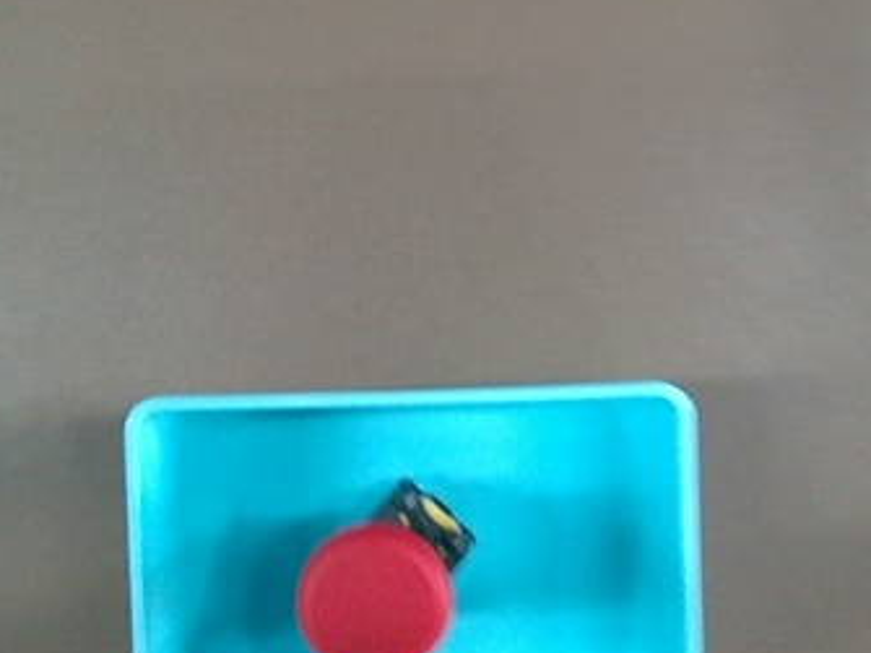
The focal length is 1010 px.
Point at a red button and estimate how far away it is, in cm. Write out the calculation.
Position in the image: (375, 597)
Edge pixels: (338, 532), (438, 645)
Size in pixels = sqrt((438 - 338)^2 + (645 - 532)^2) = 151 px
Actual size: about 3.7 cm
Distance from the camera = focal length * actual size / size in pixels = 1010 * 3.7 / 151 = 24.7 cm
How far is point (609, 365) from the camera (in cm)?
32.5
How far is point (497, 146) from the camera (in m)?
0.325
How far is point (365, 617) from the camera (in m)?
0.245
